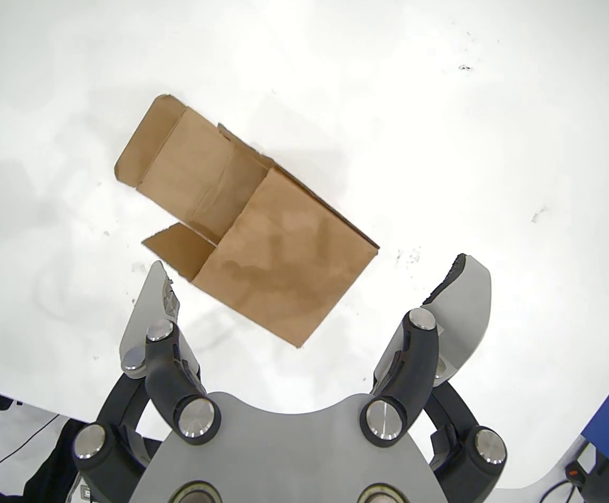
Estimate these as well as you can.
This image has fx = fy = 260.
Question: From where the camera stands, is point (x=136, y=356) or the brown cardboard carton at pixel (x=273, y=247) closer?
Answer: point (x=136, y=356)

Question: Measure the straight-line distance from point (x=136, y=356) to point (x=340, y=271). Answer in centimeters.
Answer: 10.5 cm

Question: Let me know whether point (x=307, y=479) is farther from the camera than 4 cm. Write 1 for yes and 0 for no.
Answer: 1

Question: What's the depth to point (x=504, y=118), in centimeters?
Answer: 21.8 cm

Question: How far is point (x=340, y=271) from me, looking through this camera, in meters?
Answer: 0.151 m

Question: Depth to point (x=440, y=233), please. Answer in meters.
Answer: 0.242 m

